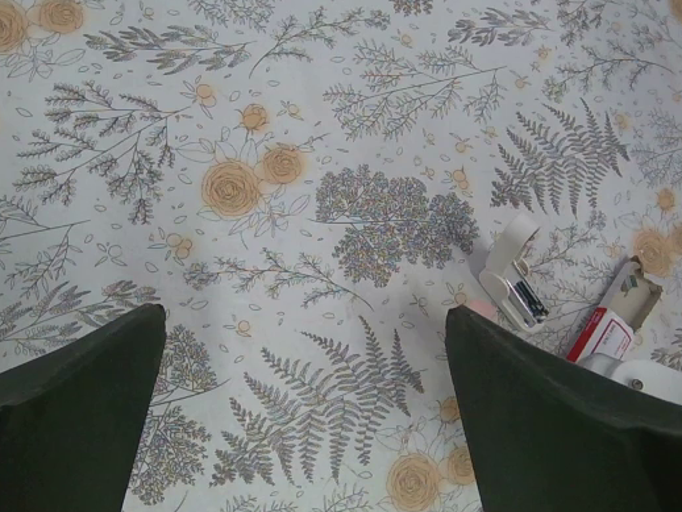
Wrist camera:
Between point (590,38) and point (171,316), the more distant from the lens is point (590,38).
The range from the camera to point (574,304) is 0.422 metres.
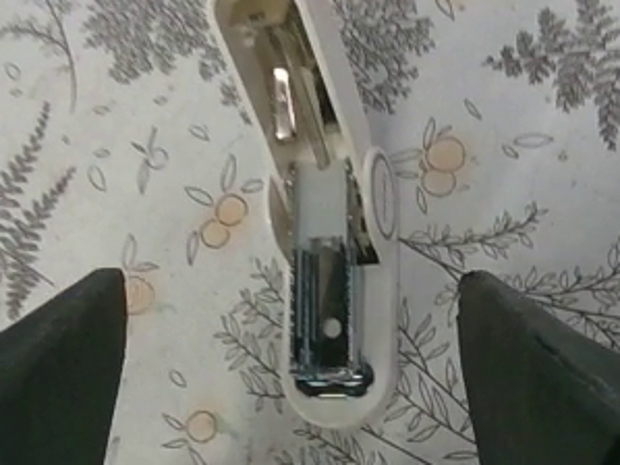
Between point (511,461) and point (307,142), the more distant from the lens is point (307,142).
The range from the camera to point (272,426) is 0.204 metres.
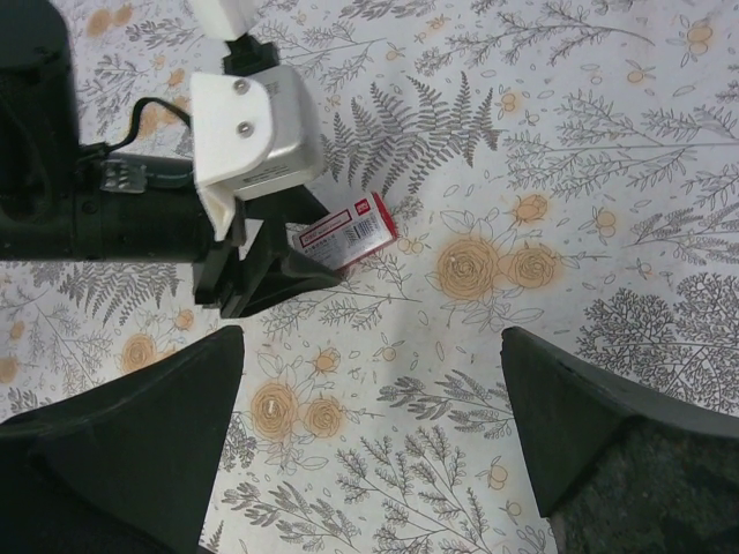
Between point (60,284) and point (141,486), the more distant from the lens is point (60,284).
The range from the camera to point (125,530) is 0.080 metres.
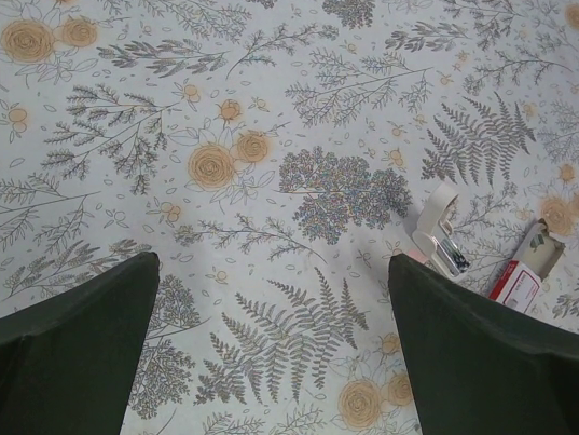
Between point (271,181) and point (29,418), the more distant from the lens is point (271,181).
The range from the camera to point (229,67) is 0.379 metres.
